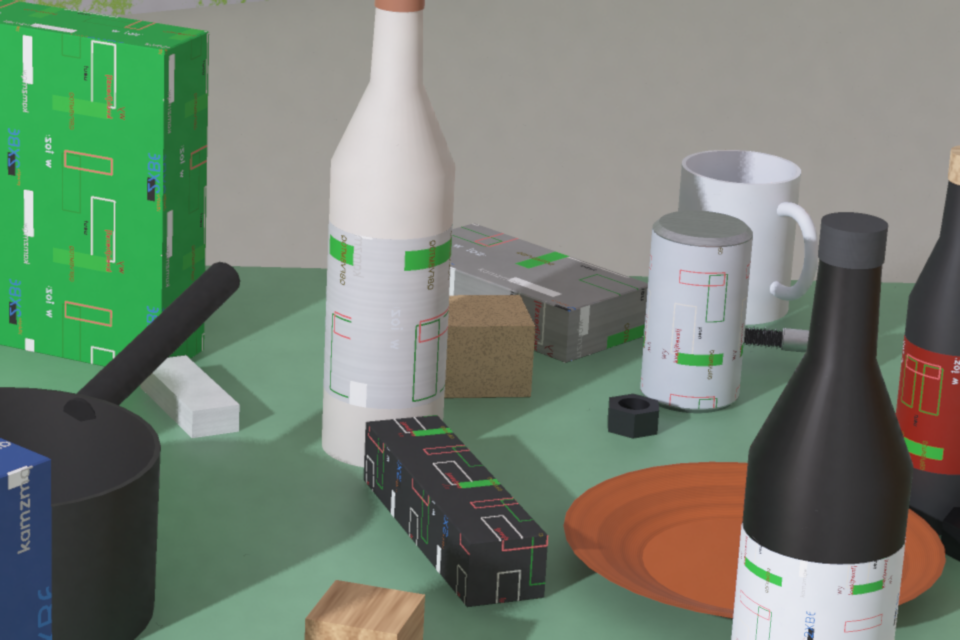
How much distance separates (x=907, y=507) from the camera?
1.268 meters

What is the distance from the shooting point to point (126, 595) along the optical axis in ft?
4.781

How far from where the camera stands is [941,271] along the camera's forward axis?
1.614m

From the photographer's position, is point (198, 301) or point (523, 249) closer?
point (198, 301)

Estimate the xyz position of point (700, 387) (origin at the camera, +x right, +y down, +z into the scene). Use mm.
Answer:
(145, 44, 1811)

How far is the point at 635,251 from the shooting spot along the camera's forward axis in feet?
13.253

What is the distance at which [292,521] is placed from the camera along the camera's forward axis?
162.8 cm

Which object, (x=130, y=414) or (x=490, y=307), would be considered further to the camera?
(x=490, y=307)

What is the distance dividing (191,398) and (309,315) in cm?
22.4

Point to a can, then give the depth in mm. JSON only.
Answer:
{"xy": [696, 310], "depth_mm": 1793}

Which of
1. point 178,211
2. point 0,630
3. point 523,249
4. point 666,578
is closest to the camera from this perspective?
point 0,630

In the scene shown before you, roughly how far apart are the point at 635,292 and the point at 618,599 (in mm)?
421

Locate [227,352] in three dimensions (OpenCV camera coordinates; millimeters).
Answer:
(-172, 22, 1884)

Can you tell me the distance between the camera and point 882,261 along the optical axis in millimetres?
1234

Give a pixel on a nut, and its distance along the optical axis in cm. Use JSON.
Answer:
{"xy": [633, 416], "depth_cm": 177.0}

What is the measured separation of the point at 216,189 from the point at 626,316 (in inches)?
92.59

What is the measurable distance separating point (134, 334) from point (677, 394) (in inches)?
14.23

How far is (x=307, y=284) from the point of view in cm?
202.3

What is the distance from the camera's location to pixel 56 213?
1825 mm
